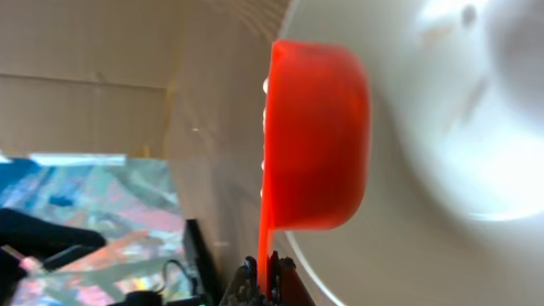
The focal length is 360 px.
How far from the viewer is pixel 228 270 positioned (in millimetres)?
545

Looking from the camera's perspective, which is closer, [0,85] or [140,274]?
[0,85]

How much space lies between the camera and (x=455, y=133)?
0.179 meters

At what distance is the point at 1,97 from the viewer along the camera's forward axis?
0.772 metres

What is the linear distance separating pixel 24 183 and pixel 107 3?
1.699 ft

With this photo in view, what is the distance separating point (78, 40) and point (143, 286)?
885 millimetres

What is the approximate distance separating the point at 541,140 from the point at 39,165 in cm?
103.2

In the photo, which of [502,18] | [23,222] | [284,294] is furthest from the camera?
[23,222]

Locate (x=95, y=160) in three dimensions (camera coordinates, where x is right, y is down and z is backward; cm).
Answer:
(-47.8, 1.9, -94.1)

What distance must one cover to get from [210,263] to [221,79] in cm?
31.3

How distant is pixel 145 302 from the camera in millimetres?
505

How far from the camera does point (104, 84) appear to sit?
84.7cm

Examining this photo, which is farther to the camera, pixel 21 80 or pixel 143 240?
pixel 143 240

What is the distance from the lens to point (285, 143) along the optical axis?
9.0cm

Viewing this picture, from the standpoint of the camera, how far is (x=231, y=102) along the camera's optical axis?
543mm

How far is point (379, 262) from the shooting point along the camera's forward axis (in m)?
0.168

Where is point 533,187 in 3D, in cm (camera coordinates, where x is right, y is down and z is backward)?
(10.4, 1.4, -14.6)

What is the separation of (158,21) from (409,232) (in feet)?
2.627

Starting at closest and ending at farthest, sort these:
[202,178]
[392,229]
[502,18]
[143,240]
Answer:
[502,18] → [392,229] → [202,178] → [143,240]

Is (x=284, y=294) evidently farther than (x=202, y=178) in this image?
No

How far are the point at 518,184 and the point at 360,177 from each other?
9.6cm

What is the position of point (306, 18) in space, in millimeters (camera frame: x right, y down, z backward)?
(18, -71, -191)

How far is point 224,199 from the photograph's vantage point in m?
0.564
